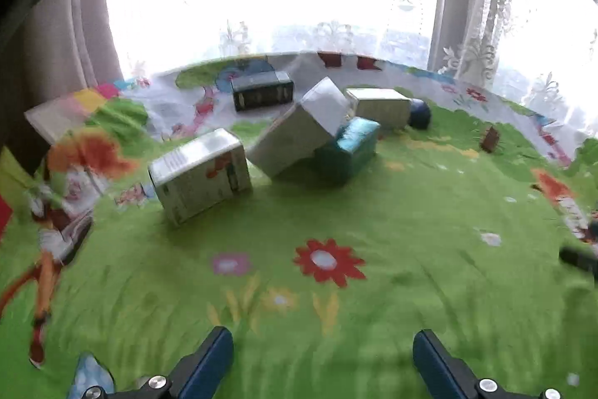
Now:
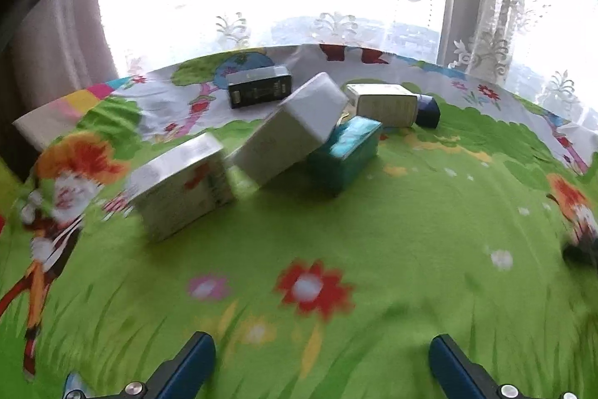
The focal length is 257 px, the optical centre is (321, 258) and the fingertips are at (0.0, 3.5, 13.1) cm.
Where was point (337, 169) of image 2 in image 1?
[346, 161]
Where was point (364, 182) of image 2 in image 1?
[365, 175]
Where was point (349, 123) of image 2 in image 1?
[351, 123]
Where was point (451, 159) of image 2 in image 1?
[442, 156]
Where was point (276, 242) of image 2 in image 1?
[291, 224]
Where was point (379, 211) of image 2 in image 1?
[380, 199]
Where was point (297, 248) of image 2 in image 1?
[311, 228]
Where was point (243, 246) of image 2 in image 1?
[261, 228]
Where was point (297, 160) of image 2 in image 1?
[308, 153]
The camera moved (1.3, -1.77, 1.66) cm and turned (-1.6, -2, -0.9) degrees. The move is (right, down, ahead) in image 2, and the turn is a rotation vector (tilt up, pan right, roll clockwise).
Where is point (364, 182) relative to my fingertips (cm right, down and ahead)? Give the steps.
Match in image 1: (365, 175)
Lens distortion: too large to triangulate
Depth ≈ 18.4 cm
Right of the camera ≈ 3.1 cm
Down from the camera ≈ -5.7 cm
Offset = (right, down, depth) - fingertips = (3.1, -5.7, 18.4) - (0.0, 3.5, 13.1) = (3.1, -9.2, 5.3) cm
Is that point where the fingertips would close? no
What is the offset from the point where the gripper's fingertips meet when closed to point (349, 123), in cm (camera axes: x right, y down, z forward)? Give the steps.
Match in image 1: (351, 123)
Lens distortion: significant, but it mostly cancels in the depth
Without the rotation = (351, 123) rotated by (1.6, 2, 0.9) degrees = (363, 114)
Parallax in x = 363 - 349 = 14 px
Pixels from centre = 363 - 321 = 42 px
Depth = (focal length · move right - pixels from centre · move ahead) / parallax = (257 · 1.3 - 42 · 1.66) / 14 = (334.1 - 69.72) / 14 = 264.38 / 14 = 18.9 cm
Right of the camera ≈ 2.3 cm
Down from the camera ≈ -11.1 cm
Offset = (right, down, depth) - fingertips = (2.3, -11.1, 18.9) - (0.0, 3.5, 13.1) = (2.3, -14.6, 5.8) cm
Is that point where the fingertips would close? no
